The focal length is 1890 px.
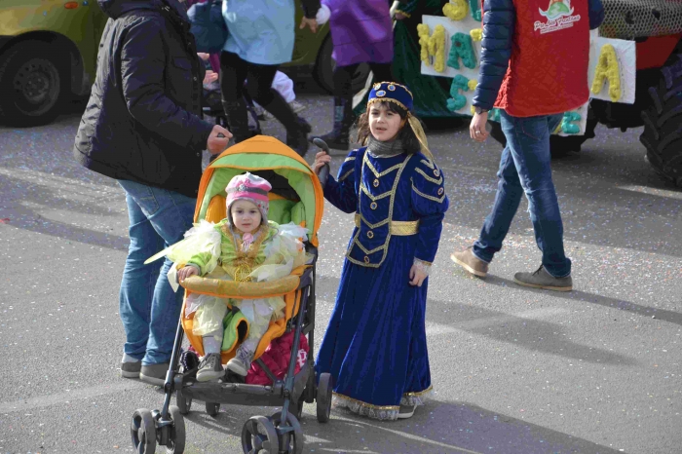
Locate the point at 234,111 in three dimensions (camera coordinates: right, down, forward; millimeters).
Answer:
(-898, -972, 15950)

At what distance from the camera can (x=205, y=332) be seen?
7.39 metres

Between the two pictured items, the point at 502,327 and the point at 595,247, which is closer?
the point at 502,327

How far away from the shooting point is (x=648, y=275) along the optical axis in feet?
38.9

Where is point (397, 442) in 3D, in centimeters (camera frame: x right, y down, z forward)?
(23, 90, 793)

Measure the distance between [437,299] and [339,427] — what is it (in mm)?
3027

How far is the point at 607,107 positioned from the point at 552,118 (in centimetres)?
441

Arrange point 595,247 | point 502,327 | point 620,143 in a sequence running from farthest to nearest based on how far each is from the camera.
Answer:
point 620,143
point 595,247
point 502,327

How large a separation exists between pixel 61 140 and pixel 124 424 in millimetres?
9843

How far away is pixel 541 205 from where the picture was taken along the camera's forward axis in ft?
36.2

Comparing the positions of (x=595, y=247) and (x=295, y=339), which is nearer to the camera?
(x=295, y=339)

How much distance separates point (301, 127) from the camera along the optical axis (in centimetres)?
1643

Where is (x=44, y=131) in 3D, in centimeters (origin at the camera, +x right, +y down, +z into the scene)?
(-286, -93, 1829)

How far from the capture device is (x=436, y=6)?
17.9m

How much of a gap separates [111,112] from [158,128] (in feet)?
1.18

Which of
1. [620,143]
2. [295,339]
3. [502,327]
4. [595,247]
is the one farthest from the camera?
[620,143]

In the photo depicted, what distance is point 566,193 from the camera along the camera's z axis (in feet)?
49.4

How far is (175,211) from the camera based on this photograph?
858 cm

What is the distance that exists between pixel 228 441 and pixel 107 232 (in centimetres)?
550

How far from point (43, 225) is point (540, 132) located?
158 inches

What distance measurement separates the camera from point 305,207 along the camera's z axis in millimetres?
8152

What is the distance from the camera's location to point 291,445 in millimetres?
7272

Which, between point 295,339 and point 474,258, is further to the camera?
point 474,258
